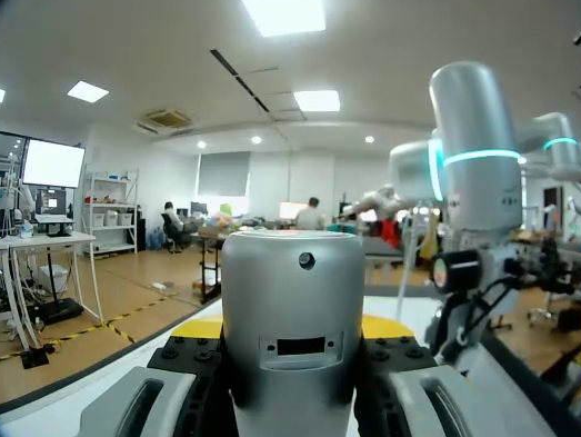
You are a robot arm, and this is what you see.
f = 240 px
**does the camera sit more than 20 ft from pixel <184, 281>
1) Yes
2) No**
2)

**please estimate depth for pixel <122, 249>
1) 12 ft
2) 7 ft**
1)

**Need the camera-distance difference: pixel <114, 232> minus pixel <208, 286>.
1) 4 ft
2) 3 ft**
1)

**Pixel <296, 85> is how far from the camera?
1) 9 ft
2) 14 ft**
1)

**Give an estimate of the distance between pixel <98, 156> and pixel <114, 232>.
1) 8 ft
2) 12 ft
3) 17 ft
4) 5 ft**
4)

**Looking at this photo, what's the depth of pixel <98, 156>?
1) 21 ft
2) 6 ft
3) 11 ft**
3)

